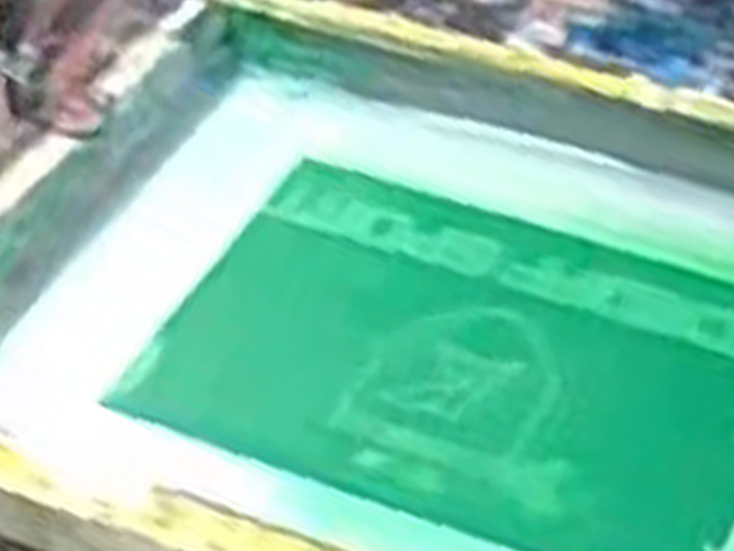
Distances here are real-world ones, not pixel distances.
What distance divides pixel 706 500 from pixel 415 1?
1.537 ft

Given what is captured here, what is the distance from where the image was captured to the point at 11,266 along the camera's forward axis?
103.0 centimetres

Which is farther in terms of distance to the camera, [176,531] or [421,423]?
[421,423]

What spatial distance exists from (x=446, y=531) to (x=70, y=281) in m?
0.292

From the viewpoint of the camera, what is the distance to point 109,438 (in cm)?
94.6

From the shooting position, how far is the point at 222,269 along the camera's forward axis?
109.1 cm

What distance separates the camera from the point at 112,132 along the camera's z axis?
1.112 metres

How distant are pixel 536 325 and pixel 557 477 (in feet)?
0.358

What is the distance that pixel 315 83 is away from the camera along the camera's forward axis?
1.152 m

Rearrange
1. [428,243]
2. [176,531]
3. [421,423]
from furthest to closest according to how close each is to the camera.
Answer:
[428,243] → [421,423] → [176,531]

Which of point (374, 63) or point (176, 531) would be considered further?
point (374, 63)

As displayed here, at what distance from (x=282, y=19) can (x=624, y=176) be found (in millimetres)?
223

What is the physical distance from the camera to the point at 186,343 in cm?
104.0

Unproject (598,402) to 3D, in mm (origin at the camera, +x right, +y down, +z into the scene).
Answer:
(110, 61, 969)

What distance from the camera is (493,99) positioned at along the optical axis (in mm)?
1138

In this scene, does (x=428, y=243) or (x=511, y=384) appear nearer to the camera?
(x=511, y=384)

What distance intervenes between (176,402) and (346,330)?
0.323 feet

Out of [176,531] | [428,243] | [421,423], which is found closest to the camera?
[176,531]

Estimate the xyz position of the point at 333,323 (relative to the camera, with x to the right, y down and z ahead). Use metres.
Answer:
(-0.017, 0.025, 1.051)

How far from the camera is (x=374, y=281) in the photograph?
41.90 inches

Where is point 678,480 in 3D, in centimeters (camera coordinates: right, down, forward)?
(14.3, 9.4, 93.4)

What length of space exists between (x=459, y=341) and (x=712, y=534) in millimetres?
172

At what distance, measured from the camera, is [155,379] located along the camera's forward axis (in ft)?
3.370
